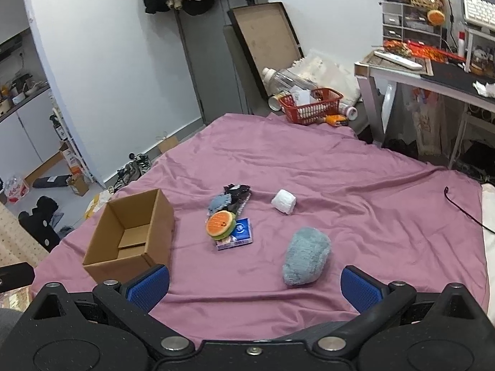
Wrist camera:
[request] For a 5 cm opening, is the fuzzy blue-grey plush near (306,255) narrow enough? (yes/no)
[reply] No.
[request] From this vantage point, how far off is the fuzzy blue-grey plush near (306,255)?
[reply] Approximately 0.397 m.
